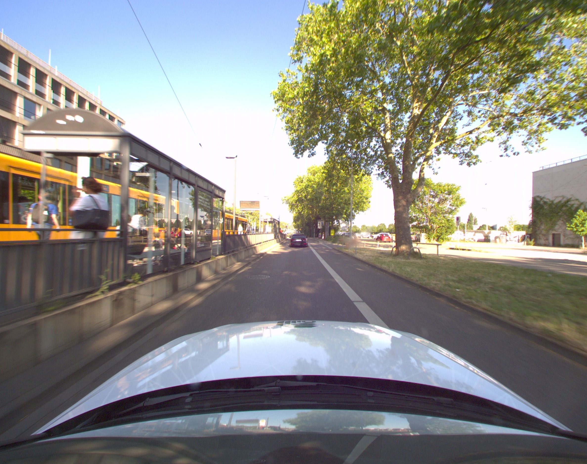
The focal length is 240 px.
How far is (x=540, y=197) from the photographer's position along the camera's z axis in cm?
4616

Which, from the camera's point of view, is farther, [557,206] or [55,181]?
[557,206]

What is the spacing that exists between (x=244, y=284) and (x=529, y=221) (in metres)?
62.8

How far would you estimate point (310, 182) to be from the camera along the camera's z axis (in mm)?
40226

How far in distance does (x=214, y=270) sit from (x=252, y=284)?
1.95 m

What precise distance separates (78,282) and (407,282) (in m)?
7.37

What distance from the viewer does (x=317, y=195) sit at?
37.3 metres

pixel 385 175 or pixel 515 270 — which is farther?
pixel 385 175

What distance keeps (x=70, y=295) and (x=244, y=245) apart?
1023 cm

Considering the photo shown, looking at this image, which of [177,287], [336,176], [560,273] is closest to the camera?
[177,287]

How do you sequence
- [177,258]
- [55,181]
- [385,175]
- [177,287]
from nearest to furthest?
1. [177,287]
2. [177,258]
3. [55,181]
4. [385,175]

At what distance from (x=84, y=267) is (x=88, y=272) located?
0.08 m

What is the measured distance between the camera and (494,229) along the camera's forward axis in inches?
1857

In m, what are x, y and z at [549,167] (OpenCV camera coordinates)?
(47.70, -11.86, 44.59)

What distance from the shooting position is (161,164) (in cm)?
510

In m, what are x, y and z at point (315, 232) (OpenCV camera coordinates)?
(6.14, 0.00, 67.11)

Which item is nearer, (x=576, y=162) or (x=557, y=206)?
(x=576, y=162)

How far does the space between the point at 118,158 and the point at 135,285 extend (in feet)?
7.26

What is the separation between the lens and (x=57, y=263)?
2908 millimetres

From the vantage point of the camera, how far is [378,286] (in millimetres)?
6533

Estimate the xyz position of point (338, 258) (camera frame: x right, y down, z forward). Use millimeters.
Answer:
(2549, 1467, 13703)

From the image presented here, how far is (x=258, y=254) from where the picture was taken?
49.8 ft

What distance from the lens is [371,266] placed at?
10.4m
